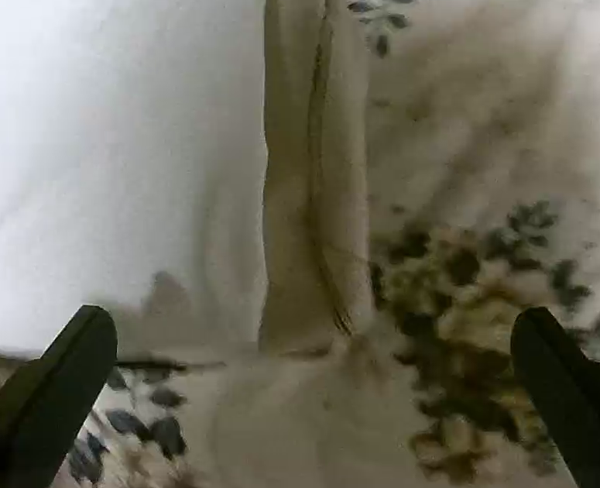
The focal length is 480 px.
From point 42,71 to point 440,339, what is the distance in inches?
12.64

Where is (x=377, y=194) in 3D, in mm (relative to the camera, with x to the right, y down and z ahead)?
(59, -37, 359)

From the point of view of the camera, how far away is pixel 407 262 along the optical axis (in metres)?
0.36

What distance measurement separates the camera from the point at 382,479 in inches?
13.07

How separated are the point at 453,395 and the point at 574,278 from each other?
14.1 cm

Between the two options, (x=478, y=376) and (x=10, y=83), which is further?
(x=478, y=376)

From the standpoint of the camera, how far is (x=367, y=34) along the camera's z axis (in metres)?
0.37

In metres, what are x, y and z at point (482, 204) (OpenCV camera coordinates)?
(0.146, -0.029, 0.361)

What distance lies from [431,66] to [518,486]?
0.36m

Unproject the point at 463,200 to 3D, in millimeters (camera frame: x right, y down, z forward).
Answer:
(130, -33, 361)

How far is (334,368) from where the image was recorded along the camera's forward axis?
34.5 cm

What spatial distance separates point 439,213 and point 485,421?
0.17 meters

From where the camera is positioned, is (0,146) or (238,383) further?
(238,383)

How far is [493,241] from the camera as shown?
35.8 cm

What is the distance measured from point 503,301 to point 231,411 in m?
0.23

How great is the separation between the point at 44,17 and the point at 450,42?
32.1 cm

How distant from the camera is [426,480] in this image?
1.088 feet

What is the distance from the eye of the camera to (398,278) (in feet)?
1.16

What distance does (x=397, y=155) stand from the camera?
14.32 inches

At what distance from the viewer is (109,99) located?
0.21 meters

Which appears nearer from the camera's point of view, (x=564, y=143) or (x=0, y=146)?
(x=0, y=146)
